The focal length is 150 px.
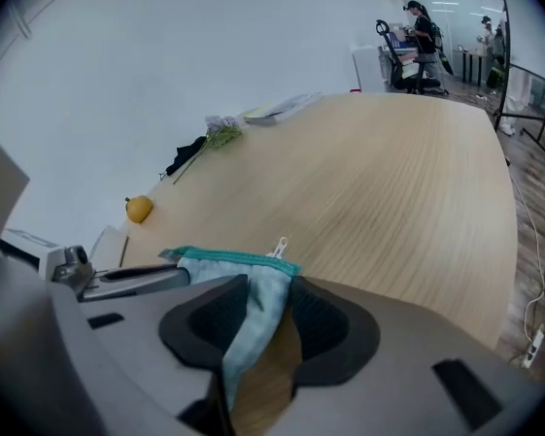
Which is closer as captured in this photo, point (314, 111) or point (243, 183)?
point (243, 183)

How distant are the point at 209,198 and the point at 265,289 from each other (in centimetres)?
21.1

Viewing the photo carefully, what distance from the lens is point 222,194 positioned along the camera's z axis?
9.64 inches

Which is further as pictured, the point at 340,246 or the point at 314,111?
the point at 314,111

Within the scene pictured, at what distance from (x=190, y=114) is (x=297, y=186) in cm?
79.1

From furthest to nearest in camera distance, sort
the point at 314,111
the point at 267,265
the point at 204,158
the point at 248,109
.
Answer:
the point at 248,109
the point at 204,158
the point at 314,111
the point at 267,265

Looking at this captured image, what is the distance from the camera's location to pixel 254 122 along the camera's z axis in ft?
1.449

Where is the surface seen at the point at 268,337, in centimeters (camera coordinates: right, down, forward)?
(-0.3, 9.0, 9.4)

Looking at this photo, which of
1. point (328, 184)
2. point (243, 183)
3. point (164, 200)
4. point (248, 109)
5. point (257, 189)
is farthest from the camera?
point (248, 109)

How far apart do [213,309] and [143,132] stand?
0.861 meters

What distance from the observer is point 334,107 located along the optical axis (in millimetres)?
278

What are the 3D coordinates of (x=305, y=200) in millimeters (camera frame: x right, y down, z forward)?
(37, -19, 159)

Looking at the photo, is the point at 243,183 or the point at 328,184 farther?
the point at 243,183

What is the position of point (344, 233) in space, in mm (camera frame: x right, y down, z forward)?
(62, 14, 120)

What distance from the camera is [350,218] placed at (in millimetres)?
125

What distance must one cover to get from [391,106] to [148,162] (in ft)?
3.135

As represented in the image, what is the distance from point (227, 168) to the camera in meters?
0.304

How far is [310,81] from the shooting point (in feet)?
2.849

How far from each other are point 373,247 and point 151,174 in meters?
0.910

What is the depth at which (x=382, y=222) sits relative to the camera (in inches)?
4.28

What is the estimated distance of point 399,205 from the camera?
0.108 meters

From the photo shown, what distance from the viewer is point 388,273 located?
0.088 m

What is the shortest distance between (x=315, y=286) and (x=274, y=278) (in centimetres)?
3.4
